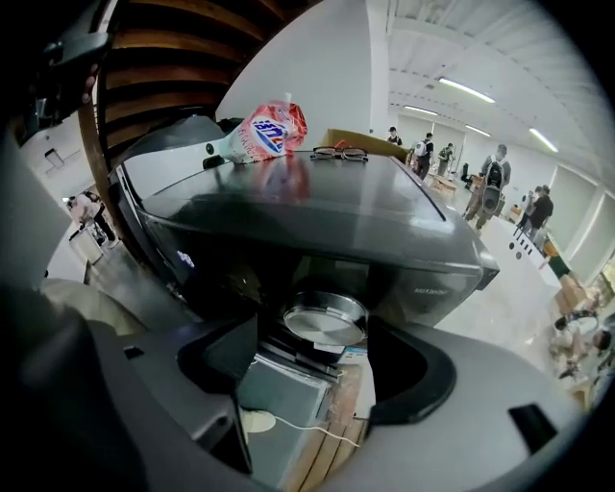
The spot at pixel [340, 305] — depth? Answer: About 9.2 centimetres.
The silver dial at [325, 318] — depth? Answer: About 8.9 centimetres.
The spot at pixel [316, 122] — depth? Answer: About 116.3 centimetres.
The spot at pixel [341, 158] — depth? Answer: About 33.8 centimetres.
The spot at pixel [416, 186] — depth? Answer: About 14.3 centimetres.
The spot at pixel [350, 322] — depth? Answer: About 8.8 centimetres.
